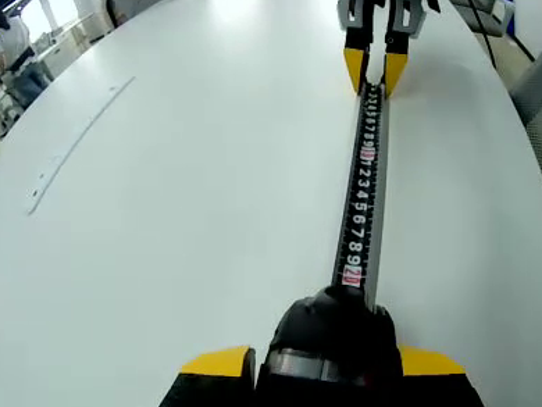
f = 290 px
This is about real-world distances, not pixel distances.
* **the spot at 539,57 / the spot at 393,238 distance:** 28.9 cm
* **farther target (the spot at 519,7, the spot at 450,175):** the spot at 519,7
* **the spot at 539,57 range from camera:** 19.6 cm
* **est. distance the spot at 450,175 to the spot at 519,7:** 280.7 cm
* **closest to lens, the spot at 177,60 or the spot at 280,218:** the spot at 280,218
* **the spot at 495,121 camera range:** 22.5 cm
